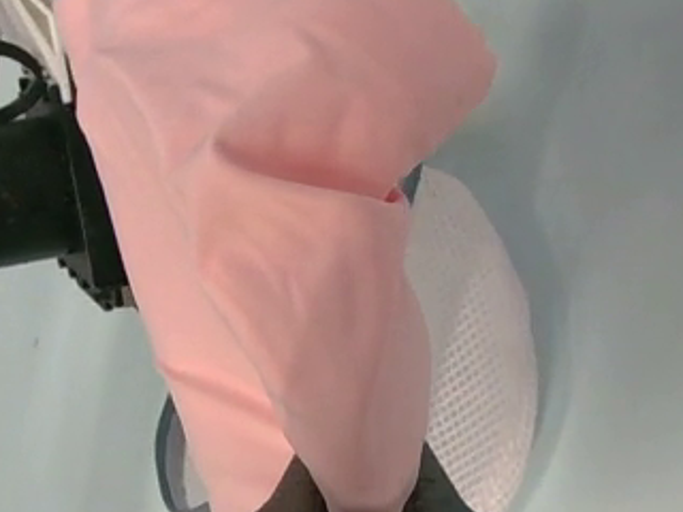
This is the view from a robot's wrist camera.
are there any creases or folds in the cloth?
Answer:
yes, the cloth has some clear folds in it.
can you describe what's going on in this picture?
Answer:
a piece of smooth pink fabric hangs across the middle of the view, with its lower end between two dark gripper tips. behind it there's a rounded white mesh item on a pale surface, and some black equipment sits at the left edge.
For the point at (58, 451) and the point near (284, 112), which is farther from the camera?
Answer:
the point at (58, 451)
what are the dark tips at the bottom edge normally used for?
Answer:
they're normally used for gripping and holding things.
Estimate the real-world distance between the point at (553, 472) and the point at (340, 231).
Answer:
10.3 in
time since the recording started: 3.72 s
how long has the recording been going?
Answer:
it's been going for 3.72 s.
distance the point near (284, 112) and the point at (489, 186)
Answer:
9.9 in
